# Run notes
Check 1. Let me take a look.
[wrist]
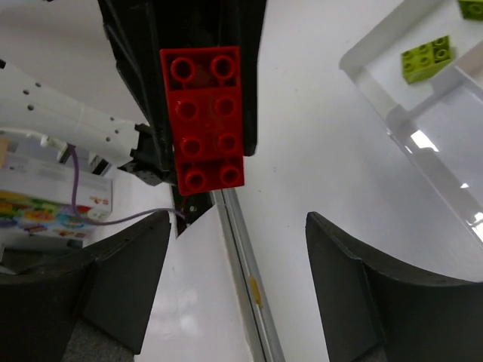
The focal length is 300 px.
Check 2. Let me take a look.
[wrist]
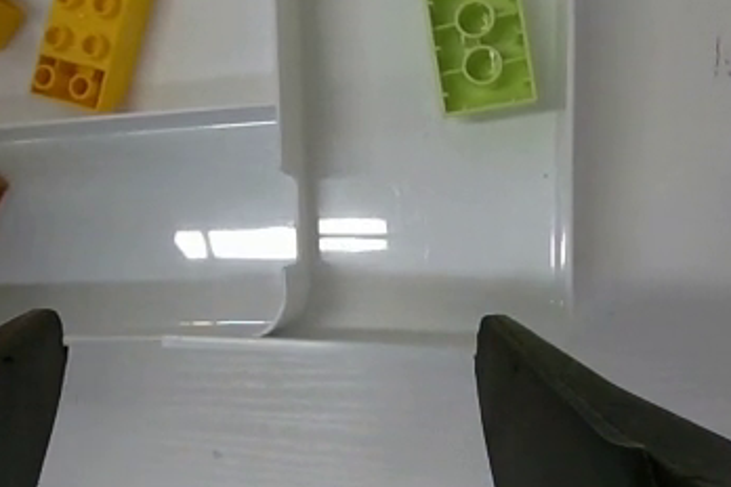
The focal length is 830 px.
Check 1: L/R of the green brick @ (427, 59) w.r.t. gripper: Right.
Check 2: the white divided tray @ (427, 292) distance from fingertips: 6 inches.
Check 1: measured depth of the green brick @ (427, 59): 12 inches.
